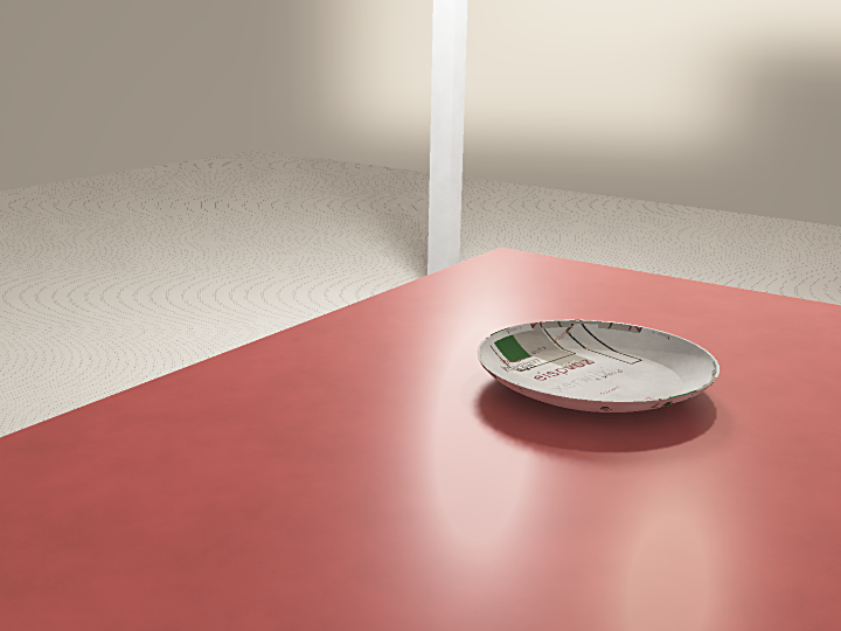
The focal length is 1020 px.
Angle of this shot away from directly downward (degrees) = 72
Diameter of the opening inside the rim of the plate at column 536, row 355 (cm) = 16.3
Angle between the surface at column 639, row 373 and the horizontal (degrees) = 0
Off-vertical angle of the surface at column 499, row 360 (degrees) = 60
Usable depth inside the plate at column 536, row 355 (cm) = 1.6
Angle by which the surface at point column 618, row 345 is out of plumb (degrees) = 62
